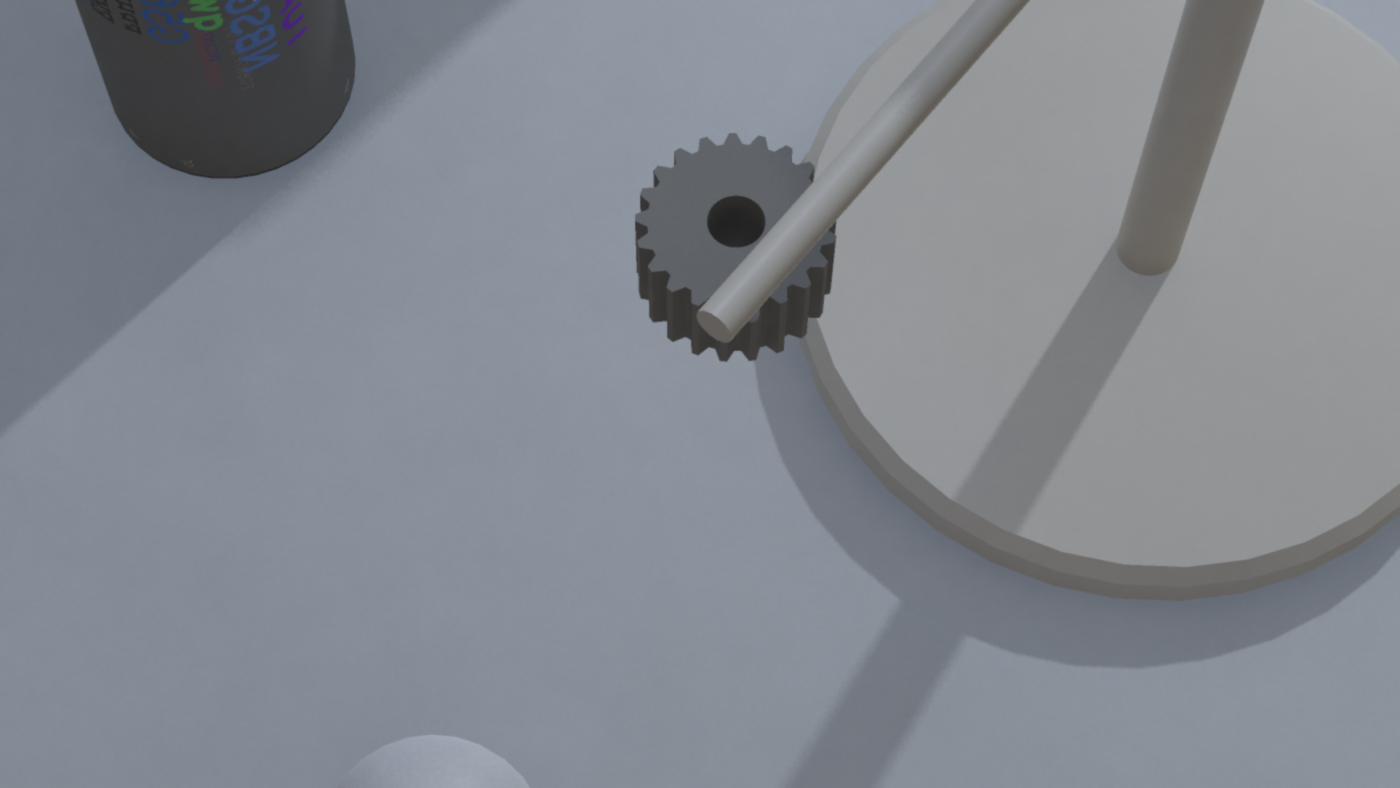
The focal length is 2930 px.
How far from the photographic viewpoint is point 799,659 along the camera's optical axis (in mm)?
580

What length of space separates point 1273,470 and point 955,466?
63 mm

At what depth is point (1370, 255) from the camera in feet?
1.976

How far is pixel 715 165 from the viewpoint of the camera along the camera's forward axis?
0.381 metres

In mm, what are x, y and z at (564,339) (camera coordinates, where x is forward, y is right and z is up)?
(609, -28, 11)

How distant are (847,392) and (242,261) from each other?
13.2 centimetres

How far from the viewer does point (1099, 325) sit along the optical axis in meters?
0.595

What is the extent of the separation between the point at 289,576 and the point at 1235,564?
0.188m

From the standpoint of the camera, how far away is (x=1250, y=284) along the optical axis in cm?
60.0

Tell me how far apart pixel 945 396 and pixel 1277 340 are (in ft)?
0.226

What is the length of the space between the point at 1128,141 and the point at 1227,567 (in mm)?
96

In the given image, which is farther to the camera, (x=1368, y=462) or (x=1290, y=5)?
(x=1290, y=5)

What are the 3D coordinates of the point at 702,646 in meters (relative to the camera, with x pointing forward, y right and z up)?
(0.581, 0.001, -0.050)

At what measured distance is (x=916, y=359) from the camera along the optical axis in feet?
1.943

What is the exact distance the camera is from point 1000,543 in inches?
22.76

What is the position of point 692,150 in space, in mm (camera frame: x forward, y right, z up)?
(628, -2, 52)

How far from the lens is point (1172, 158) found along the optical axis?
1.825ft

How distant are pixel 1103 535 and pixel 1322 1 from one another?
0.144m

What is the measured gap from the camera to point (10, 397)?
0.603m
